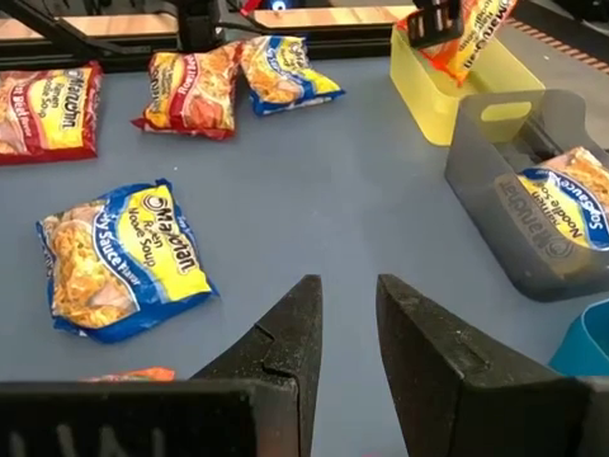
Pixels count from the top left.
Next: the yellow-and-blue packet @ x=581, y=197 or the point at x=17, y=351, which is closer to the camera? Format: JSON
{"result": "point at x=17, y=351"}
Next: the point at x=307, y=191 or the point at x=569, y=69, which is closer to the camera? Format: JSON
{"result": "point at x=307, y=191"}
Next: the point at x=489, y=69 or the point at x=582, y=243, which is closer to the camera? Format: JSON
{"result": "point at x=582, y=243"}
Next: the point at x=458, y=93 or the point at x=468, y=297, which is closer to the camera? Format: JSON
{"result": "point at x=468, y=297"}
